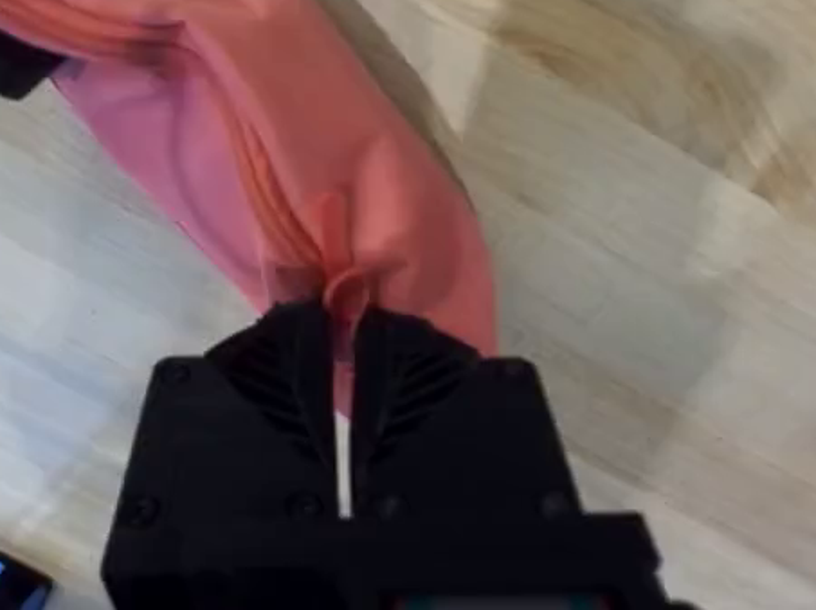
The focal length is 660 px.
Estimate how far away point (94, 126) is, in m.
0.227
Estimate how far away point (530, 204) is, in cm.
25.9
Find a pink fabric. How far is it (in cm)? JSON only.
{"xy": [222, 90], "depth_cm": 19.8}
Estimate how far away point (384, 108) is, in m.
0.220
